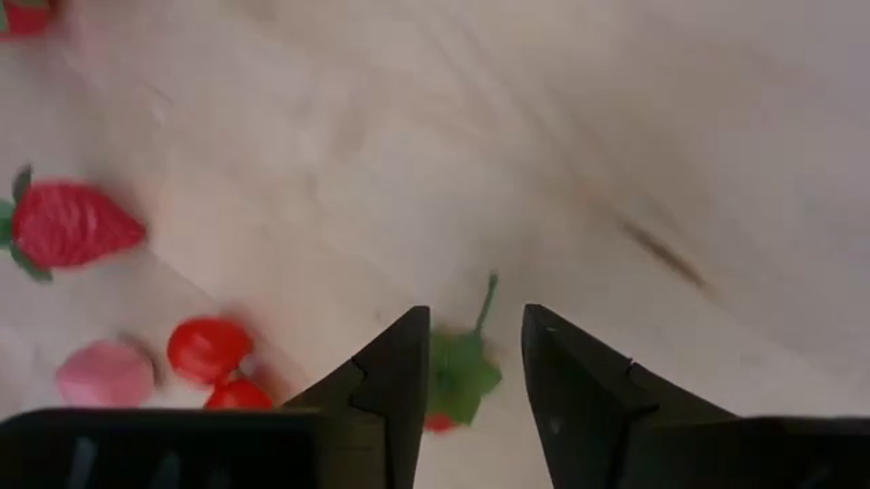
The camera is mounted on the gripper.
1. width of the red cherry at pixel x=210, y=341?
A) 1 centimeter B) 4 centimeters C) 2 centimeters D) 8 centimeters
C)
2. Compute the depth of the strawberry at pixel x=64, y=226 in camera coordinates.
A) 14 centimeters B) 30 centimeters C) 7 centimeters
A)
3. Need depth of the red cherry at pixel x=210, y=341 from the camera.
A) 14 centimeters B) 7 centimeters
A)
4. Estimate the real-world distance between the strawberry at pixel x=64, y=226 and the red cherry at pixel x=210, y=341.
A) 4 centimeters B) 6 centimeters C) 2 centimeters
B)
